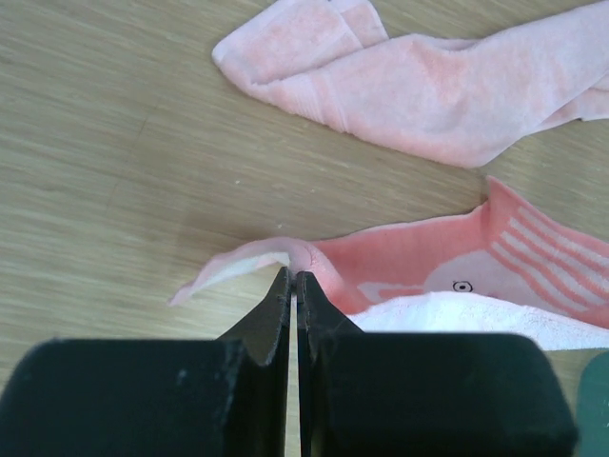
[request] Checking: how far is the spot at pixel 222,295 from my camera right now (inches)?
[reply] around 15.2 inches
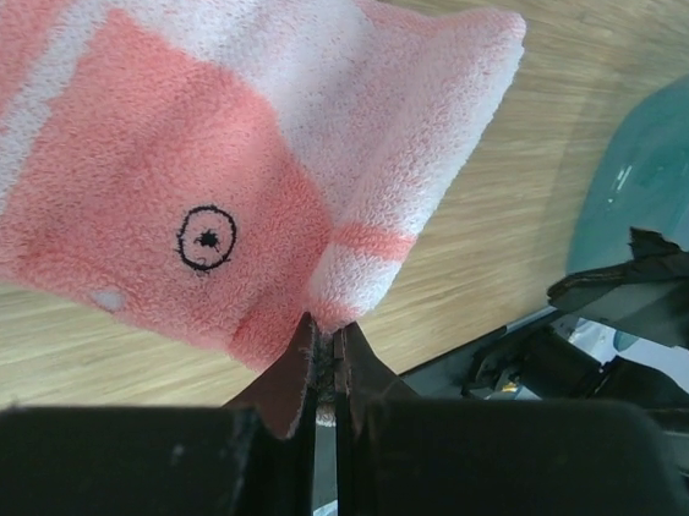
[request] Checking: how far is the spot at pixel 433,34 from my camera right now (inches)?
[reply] around 5.5 inches
